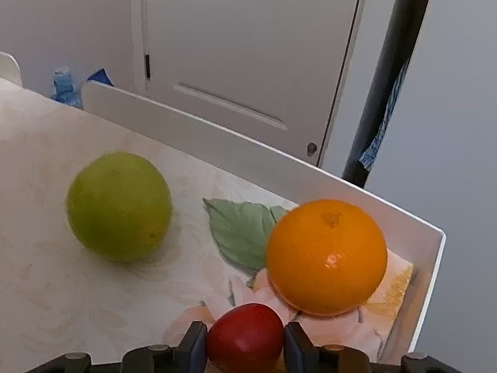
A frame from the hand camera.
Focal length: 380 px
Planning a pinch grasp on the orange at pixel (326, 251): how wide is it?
5.7 cm
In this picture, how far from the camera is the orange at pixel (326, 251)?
16.1 cm
